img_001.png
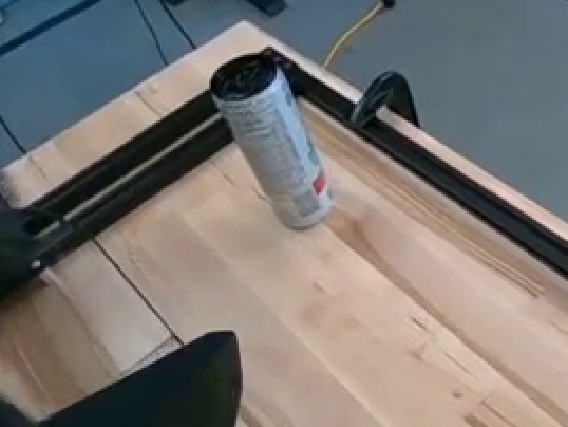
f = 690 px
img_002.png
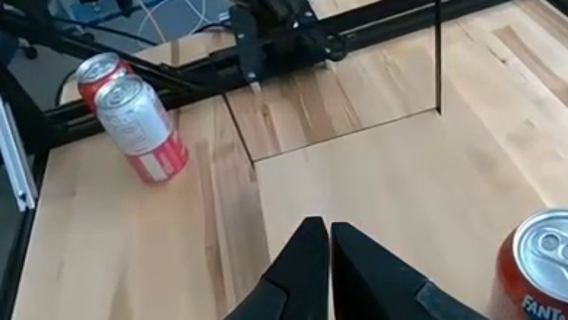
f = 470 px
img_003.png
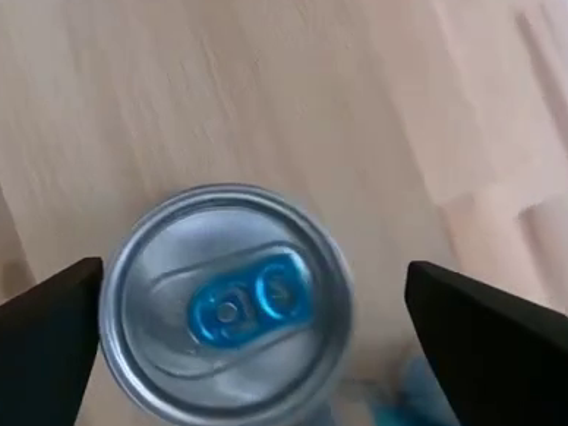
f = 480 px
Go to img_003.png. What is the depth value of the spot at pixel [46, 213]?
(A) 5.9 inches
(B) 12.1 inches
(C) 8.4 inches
C
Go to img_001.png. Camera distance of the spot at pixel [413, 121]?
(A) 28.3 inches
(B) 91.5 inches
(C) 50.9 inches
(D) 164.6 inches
A
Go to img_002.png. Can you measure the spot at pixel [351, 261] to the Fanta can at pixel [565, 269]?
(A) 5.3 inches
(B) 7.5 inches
B
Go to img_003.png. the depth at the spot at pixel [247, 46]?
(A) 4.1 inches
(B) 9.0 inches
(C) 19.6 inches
B
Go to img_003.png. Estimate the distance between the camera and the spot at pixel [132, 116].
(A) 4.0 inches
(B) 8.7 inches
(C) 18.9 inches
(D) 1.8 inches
B
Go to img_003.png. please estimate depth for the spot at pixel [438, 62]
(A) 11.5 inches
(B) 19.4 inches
A
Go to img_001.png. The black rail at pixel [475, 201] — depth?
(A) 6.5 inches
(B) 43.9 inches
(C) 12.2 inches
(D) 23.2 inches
D
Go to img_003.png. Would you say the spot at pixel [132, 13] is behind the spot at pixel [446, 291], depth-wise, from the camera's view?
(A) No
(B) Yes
B
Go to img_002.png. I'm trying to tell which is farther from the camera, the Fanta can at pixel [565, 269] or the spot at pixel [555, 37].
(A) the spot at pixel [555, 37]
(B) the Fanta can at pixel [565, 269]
A
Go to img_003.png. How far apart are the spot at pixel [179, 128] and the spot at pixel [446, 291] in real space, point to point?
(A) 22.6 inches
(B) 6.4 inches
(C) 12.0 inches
B
